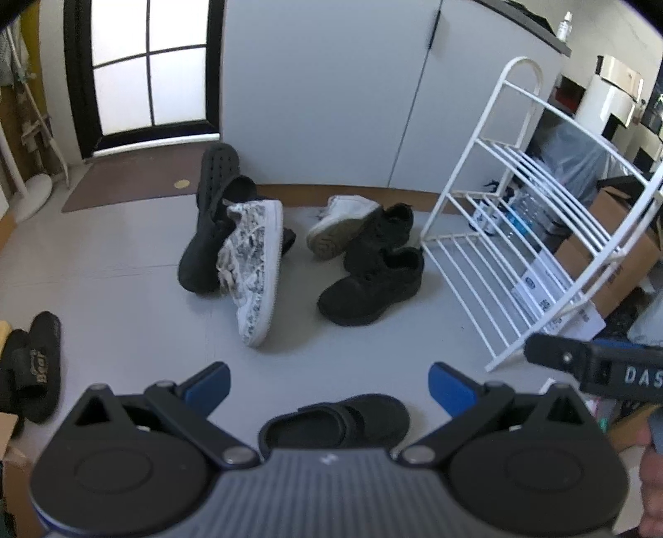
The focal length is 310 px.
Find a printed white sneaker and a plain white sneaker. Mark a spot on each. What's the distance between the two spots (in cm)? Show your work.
Printed white sneaker: at (249, 256), depth ≈ 56.1 cm
Plain white sneaker: at (344, 217), depth ≈ 76.2 cm
Gap across the image ≈ 22.3 cm
Depth gap = 76.2 - 56.1 = 20.1 cm
Straight-line distance = sqrt(gap across the image^2 + depth gap^2) = sqrt(22.3^2 + 20.1^2) = 30.0 cm
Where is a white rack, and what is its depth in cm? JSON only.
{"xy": [482, 267], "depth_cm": 89.7}
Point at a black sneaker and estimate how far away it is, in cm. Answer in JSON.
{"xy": [357, 299], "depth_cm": 65.5}
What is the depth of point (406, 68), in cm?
61.2
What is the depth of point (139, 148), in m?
1.057
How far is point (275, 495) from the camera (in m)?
0.046
